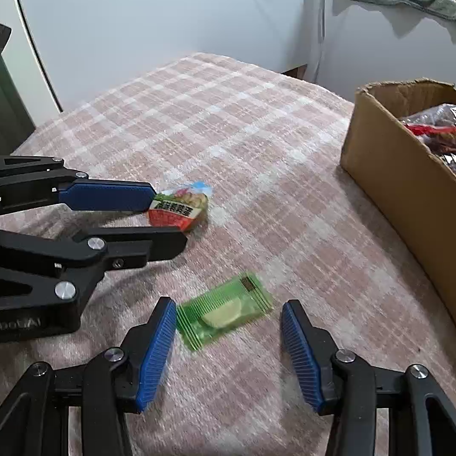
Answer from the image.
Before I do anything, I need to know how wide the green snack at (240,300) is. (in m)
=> 0.022 meters, roughly.
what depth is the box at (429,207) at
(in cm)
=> Depth: 10.6 centimeters.
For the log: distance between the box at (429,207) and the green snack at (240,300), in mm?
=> Looks like 111 millimeters.
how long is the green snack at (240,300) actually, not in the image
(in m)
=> 0.047 meters end to end.
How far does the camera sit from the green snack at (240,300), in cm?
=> Around 12.8 centimeters.
